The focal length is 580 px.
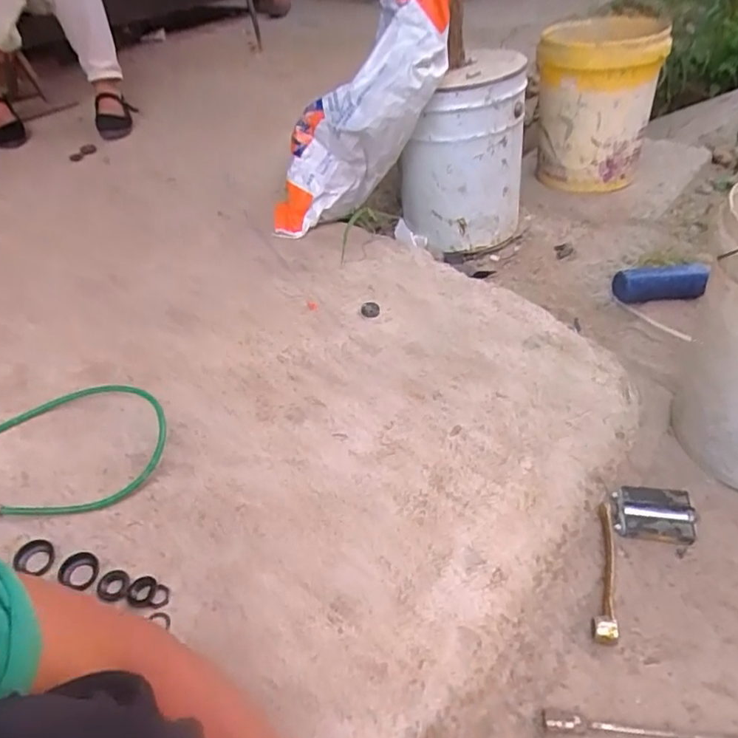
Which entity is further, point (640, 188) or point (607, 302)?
point (640, 188)

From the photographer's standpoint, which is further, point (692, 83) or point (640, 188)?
point (692, 83)

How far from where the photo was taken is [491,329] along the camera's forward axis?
38.96 inches

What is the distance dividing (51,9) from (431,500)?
1896 millimetres

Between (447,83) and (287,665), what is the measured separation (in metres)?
0.97

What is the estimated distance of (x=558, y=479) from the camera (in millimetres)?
800

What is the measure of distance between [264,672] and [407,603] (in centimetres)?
16.8

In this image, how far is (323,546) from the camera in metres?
0.69

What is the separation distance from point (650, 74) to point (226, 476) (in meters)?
1.34

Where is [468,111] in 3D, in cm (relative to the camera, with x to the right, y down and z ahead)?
(19.3, -49.8, 111.5)

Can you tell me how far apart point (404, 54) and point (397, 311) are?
0.45m

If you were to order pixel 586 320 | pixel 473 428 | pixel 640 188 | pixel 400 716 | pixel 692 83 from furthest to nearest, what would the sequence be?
pixel 692 83, pixel 640 188, pixel 586 320, pixel 473 428, pixel 400 716

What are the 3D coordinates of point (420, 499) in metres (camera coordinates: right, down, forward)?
(0.066, 0.166, 0.745)

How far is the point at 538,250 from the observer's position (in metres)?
1.37

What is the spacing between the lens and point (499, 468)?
31.00 inches

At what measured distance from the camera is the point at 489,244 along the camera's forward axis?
1.32 meters

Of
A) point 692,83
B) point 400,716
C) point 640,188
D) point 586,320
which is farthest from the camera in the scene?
point 692,83

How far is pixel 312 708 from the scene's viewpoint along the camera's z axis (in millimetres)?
581

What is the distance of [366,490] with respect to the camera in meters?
0.75

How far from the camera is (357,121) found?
1059 mm

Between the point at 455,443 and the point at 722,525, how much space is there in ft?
1.19

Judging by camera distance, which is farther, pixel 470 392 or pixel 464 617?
pixel 470 392

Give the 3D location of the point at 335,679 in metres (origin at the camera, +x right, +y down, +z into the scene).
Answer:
(-0.034, 0.318, 0.600)
